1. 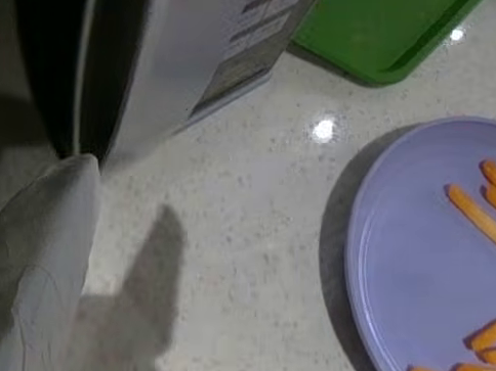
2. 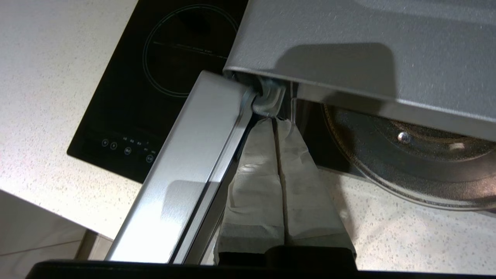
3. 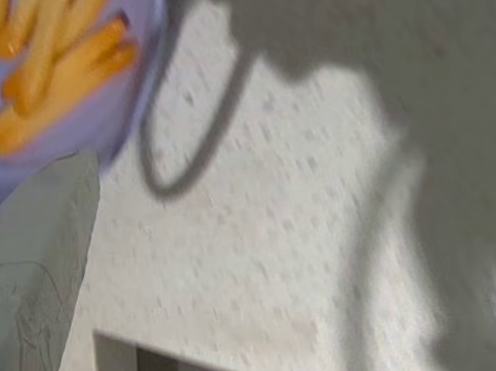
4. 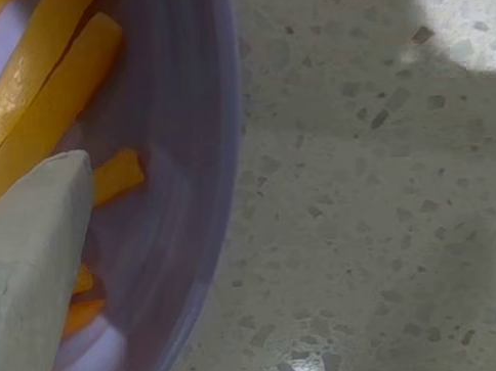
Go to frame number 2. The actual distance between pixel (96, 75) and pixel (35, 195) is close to 9.4in.
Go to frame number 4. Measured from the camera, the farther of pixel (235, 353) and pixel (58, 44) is pixel (235, 353).
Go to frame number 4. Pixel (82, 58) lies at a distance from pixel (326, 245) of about 2.5in.
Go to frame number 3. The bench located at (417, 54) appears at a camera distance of 8.1in.
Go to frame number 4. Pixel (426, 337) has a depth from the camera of 5.7in.
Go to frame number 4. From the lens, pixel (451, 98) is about 5.2in away.
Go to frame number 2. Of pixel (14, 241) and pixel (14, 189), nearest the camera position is pixel (14, 189).
